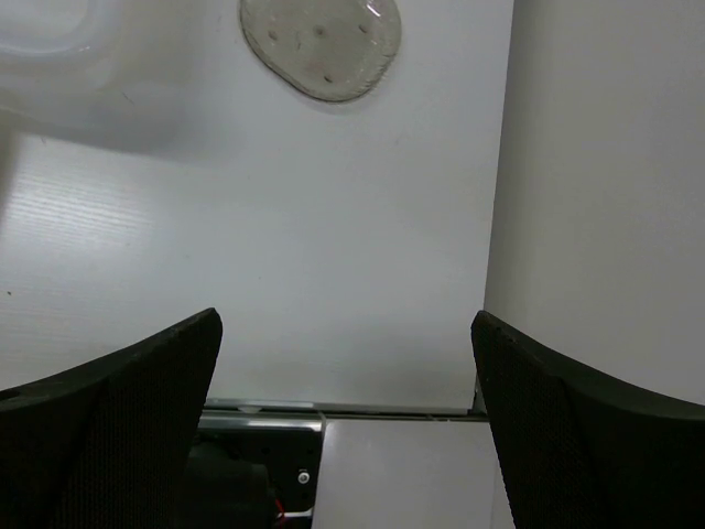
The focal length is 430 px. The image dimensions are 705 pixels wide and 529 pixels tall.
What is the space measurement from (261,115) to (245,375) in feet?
0.775

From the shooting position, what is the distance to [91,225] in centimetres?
35.0

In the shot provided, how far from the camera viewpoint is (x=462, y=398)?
453mm

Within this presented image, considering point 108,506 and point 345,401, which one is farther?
point 345,401

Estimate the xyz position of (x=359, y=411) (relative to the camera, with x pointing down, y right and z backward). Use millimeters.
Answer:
(146, -3, -421)

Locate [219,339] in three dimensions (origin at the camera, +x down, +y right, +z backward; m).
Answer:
(0.027, -0.049, -0.148)

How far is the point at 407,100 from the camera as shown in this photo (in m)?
0.438

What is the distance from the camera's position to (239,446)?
36.8 cm

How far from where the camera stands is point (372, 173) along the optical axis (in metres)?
0.427

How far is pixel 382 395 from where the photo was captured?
0.426 meters

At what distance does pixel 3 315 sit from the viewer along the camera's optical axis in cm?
33.1

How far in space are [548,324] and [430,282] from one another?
0.395ft

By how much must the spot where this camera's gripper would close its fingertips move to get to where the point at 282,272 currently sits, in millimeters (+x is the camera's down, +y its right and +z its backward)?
(-9, -67, -249)

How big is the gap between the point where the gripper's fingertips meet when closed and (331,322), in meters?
0.266

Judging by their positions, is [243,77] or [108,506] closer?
[108,506]

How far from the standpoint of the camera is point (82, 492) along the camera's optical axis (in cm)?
7.6

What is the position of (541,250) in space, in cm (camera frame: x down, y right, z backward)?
(-1.1, 18.2, -43.8)

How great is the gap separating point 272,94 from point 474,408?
1.235 ft

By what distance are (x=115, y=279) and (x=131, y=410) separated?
307mm

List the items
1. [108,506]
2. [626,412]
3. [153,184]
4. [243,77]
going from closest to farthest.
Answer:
[626,412], [108,506], [153,184], [243,77]

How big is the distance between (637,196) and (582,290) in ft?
0.298

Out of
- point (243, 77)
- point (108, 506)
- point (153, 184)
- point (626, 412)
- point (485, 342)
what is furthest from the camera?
point (243, 77)

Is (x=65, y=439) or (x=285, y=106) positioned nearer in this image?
(x=65, y=439)

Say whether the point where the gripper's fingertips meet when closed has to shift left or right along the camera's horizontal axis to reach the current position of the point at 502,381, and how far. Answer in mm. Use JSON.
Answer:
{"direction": "right", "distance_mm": 43}

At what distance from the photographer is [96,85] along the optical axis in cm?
35.3

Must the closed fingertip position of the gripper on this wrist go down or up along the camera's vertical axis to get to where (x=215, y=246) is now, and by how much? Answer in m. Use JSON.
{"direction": "up", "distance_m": 0.032}

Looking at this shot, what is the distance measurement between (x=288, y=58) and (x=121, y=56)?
14.1cm
